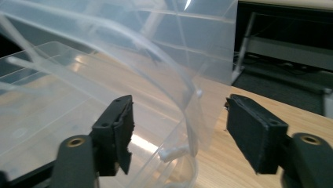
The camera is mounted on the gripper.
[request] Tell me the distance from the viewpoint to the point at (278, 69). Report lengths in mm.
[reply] 1780
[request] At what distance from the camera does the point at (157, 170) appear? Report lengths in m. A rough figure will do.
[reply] 0.30
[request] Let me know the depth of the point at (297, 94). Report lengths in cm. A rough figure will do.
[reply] 147
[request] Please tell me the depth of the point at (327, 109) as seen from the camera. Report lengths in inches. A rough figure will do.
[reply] 51
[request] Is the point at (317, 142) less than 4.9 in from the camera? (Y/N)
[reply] Y
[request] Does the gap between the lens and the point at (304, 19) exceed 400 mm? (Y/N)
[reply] Y
